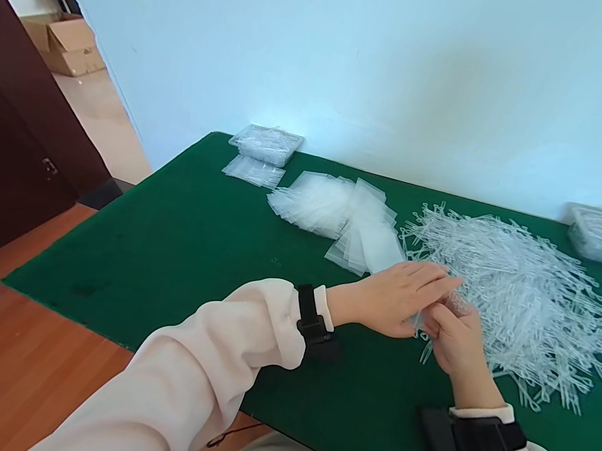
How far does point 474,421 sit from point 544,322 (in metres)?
0.24

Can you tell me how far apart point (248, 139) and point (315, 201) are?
0.29m

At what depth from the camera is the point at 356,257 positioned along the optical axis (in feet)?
1.61

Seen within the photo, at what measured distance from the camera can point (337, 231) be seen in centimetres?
53.1

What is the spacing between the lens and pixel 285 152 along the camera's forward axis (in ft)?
2.19

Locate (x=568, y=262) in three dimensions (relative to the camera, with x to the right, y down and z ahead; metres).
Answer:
(0.543, 0.075, 0.516)

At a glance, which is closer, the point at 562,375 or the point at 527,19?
the point at 562,375

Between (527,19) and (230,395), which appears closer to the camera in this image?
(230,395)

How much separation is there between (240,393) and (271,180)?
47.6 centimetres

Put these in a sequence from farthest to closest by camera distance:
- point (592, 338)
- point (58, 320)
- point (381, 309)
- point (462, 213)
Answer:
point (58, 320) > point (462, 213) > point (592, 338) > point (381, 309)

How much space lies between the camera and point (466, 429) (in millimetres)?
289

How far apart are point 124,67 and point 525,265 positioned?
45.81 inches

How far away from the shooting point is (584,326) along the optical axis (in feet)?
1.39

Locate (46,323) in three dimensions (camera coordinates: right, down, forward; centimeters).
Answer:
(-109.8, 42.4, 109.6)

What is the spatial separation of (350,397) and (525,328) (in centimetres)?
30.5

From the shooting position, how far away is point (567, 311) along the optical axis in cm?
43.8

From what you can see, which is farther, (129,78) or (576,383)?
(129,78)

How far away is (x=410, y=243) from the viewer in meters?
0.54

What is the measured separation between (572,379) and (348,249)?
37.3 cm

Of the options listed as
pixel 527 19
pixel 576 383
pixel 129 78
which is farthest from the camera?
pixel 129 78

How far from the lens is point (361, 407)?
1.426ft

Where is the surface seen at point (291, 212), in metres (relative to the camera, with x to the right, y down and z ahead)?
(-0.020, -0.027, 0.549)

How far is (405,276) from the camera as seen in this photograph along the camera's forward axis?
1.116ft
